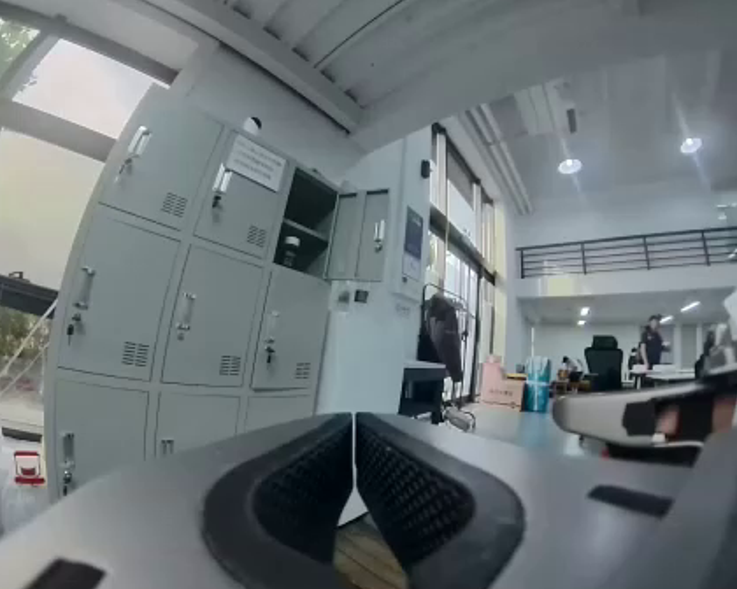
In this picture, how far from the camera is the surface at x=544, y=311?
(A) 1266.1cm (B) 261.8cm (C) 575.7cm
C
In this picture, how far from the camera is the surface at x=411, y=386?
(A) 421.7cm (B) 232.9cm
B
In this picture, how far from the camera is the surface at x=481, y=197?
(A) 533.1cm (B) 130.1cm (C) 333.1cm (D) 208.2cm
A
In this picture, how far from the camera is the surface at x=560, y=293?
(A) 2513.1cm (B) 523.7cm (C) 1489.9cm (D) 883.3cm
B
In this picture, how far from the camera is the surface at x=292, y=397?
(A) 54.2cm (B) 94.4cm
B
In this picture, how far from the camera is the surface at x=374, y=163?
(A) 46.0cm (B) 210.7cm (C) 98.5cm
B
